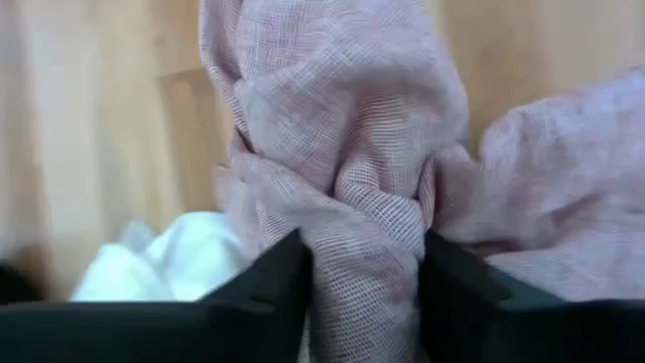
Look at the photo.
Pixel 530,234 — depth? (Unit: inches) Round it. 4
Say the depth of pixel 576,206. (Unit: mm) 116
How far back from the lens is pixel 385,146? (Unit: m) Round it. 0.09
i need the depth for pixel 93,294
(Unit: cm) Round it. 18
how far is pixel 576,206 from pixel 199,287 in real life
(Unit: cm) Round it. 18
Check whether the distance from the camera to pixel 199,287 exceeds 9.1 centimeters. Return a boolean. true
